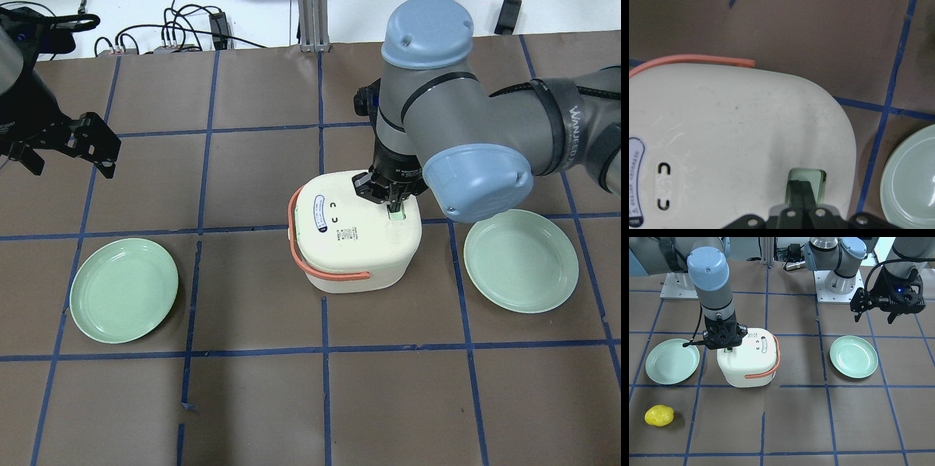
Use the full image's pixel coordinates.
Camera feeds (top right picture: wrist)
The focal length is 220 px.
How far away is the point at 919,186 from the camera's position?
34.0 centimetres

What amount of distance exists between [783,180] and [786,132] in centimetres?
3.3

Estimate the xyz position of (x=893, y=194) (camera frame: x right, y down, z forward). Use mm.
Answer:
(166, 125, 337)

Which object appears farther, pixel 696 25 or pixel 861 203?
pixel 861 203

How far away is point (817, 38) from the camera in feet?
1.028

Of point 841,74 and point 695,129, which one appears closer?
point 695,129

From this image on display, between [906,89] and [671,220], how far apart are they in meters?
0.330

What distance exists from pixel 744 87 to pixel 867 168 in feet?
0.901

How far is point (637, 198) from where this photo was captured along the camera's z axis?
0.479ft

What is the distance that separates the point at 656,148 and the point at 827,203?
0.394 ft

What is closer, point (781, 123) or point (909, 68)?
point (781, 123)

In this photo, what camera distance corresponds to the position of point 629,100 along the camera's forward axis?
0.461ft

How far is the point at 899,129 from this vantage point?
0.336 metres

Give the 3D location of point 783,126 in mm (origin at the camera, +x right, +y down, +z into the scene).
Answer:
(-1, 9, 143)

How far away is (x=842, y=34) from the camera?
0.313 m

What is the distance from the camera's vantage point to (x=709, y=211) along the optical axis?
148mm

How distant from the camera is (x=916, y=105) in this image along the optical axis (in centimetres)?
33.0
